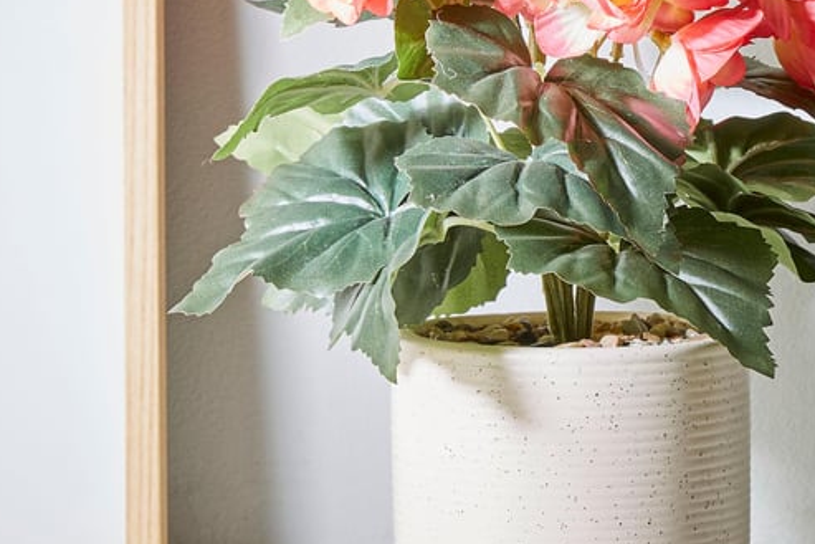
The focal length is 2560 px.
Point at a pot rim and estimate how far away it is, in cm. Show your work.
Location: (559, 349)
Endpoints: (400, 336), (721, 346)
Span in the image = √((721 - 400)² + (346 - 336)²) = 321 px
Real span ≈ 11.0 cm
Distance = focal length × real span / span in the image = 2560 × 11.0 / 321 = 87.7 cm
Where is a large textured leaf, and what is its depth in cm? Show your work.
Location: (334, 207)
Endpoints: (182, 313), (463, 104)
Span in the image = √((463 - 182)² + (313 - 104)²) = 350 px
Real span ≈ 11.9 cm
Distance = focal length × real span / span in the image = 2560 × 11.9 / 350 = 87.0 cm
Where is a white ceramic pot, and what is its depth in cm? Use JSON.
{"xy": [571, 515], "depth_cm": 86.9}
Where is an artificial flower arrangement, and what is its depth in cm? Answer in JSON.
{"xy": [554, 19], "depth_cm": 85.0}
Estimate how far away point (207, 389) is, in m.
1.04
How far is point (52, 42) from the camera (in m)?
1.01
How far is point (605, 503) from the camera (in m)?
0.87
